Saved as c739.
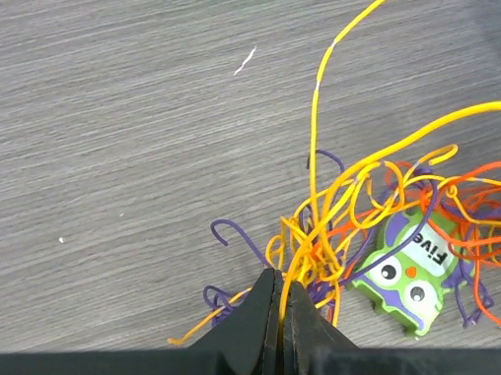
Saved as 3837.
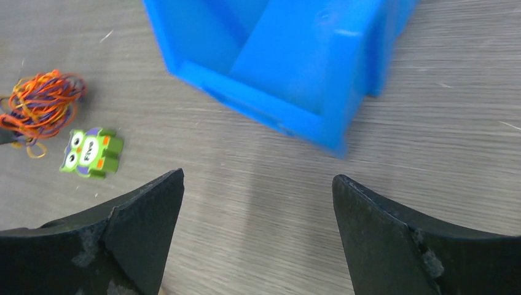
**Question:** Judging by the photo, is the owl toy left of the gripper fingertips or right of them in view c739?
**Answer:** Right

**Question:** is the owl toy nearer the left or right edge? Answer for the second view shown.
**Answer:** Left

